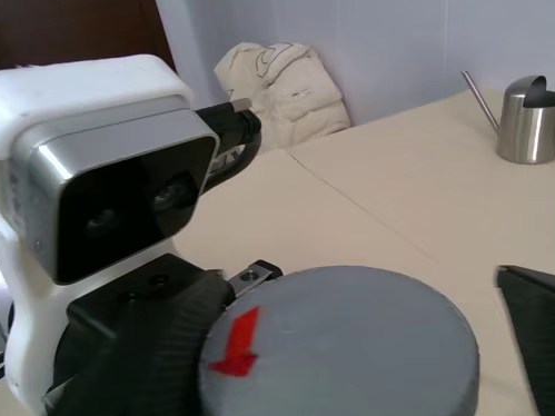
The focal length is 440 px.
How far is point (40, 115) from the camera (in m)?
0.082
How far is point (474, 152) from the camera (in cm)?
57.9
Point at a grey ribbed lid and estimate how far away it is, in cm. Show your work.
Pixel: (344, 373)
Opposite edges: (200, 390), (477, 390)
Span in pixels = 477 − 200 = 277 px
Physical span ≈ 4.4 cm
Depth = focal length × physical span / span in pixels = 440 × 4.4 / 277 = 7.0 cm
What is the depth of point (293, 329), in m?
0.077
